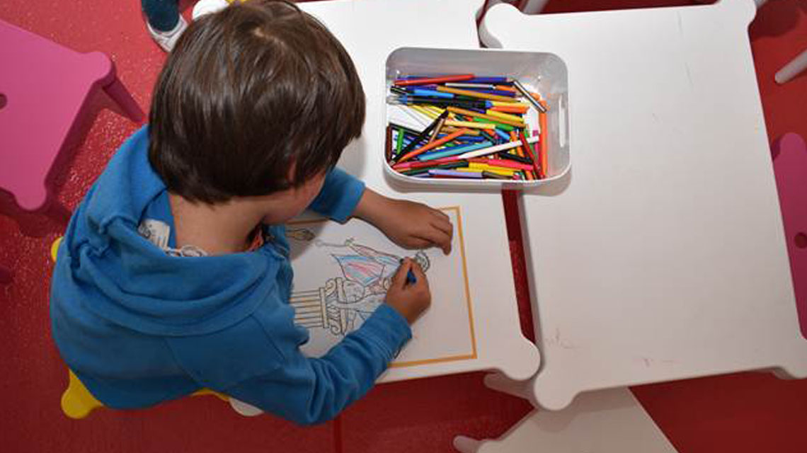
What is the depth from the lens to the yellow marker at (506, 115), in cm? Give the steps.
Edge pixels: (485, 112), (524, 119)
Actual span across the view ≈ 5.3 cm
Span in the image = √((524 − 485)² + (119 − 112)²) = 40 px
Focal length ≈ 570 px
Depth = focal length × actual span ÷ span in the image = 570 × 5.3 ÷ 40 = 75.5 cm
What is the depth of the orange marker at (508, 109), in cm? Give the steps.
Edge pixels: (491, 106), (527, 110)
Actual span across the view ≈ 4.9 cm
Span in the image = √((527 − 491)² + (110 − 106)²) = 36 px
Depth = focal length × actual span ÷ span in the image = 570 × 4.9 ÷ 36 = 77.6 cm
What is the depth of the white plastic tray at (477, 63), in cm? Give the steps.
Edge pixels: (385, 94), (569, 94)
Actual span across the view ≈ 24.0 cm
Span in the image = 569 − 385 = 184 px
Depth = focal length × actual span ÷ span in the image = 570 × 24.0 ÷ 184 = 74.3 cm
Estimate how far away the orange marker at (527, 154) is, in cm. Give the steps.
Edge pixels: (519, 131), (538, 177)
Actual span across the view ≈ 6.5 cm
Span in the image = √((538 − 519)² + (177 − 131)²) = 50 px
Depth = focal length × actual span ÷ span in the image = 570 × 6.5 ÷ 50 = 74.1 cm
